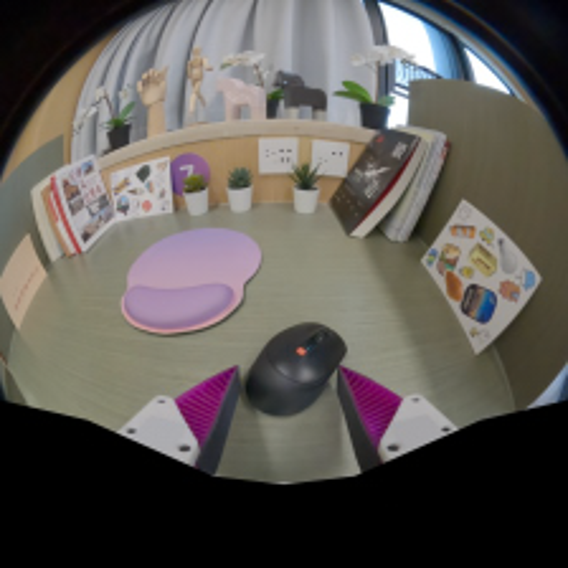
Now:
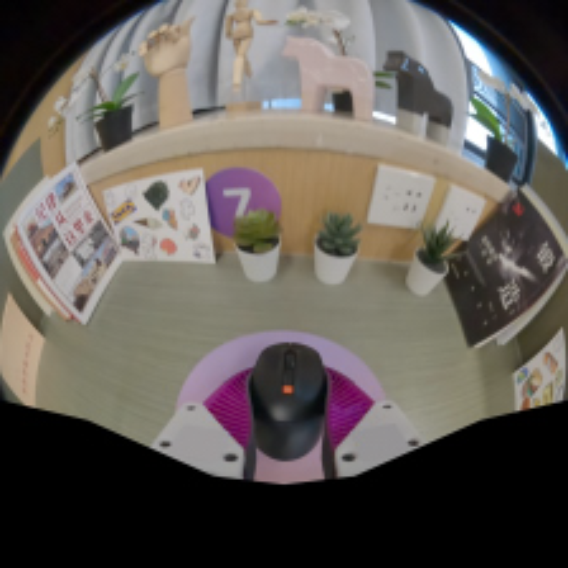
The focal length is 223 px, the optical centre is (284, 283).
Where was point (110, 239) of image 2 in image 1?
[109, 206]
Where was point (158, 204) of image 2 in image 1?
[143, 178]
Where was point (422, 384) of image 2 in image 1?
[295, 247]
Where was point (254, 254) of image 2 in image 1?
[192, 194]
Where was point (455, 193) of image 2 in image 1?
[317, 145]
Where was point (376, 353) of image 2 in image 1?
[260, 234]
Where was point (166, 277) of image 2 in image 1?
[143, 222]
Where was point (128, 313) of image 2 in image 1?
[116, 240]
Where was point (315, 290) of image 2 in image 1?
[229, 215]
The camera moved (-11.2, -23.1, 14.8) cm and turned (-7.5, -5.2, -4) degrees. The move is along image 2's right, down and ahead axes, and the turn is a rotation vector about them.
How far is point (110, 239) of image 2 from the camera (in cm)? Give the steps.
In image 1: (109, 206)
Lens distortion: too large to triangulate
Estimated depth ≈ 31.8 cm
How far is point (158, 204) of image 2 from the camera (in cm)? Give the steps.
In image 1: (143, 178)
Lens distortion: too large to triangulate
Estimated depth ≈ 28.1 cm
